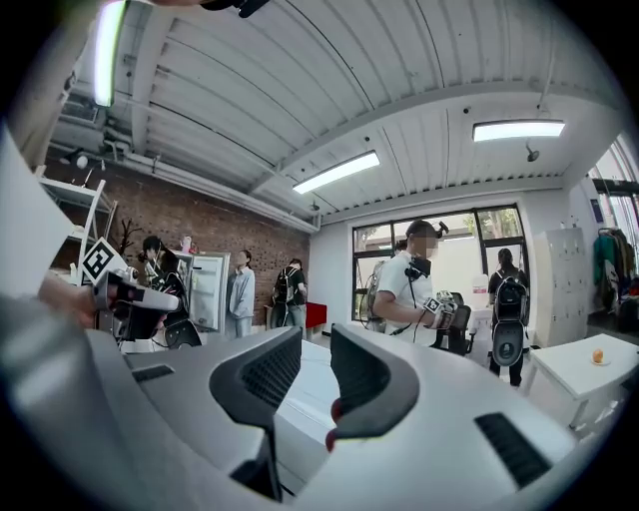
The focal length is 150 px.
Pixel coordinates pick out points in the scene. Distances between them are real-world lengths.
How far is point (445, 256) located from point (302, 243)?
321.3 centimetres

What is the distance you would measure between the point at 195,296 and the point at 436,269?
379.9cm

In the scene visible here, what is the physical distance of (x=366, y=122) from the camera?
114.5cm

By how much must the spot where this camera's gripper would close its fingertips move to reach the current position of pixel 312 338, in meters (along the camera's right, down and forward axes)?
(-0.159, 1.744, 2.820)

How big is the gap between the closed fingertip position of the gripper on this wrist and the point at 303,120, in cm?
193.1

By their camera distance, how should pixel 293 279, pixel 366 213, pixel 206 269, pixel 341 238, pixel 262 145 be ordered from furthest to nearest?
pixel 341 238 → pixel 366 213 → pixel 293 279 → pixel 262 145 → pixel 206 269

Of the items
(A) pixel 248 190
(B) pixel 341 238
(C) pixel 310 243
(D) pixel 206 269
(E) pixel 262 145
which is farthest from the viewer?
(C) pixel 310 243

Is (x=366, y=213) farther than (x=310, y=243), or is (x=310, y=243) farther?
(x=310, y=243)

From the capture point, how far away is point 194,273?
1.377 metres

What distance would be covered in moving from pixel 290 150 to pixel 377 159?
113.1 cm

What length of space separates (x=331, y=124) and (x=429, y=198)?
2.182m

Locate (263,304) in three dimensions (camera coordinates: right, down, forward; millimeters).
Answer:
(-1129, 1023, 2813)

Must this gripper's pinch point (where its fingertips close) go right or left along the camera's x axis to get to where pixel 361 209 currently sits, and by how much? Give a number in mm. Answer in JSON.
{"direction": "right", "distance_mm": 929}

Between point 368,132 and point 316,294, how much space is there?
341.1cm

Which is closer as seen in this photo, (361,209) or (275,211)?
(275,211)

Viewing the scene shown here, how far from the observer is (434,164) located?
1.698 metres

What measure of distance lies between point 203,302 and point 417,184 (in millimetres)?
3534

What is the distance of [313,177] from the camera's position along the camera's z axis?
5.910 ft

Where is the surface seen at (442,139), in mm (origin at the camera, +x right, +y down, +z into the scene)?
(1490, -1389, 1257)

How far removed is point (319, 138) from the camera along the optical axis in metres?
1.523

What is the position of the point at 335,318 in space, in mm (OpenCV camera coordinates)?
(371, 1510, 3310)

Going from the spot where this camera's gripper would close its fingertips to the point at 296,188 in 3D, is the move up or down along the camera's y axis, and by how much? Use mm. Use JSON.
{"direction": "up", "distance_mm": 975}

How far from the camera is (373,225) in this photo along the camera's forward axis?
11.097 ft

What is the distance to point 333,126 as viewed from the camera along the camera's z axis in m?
1.385

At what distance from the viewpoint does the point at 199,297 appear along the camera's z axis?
1.328 m

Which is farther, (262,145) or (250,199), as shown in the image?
(250,199)

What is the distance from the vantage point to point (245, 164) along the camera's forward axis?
6.471 feet
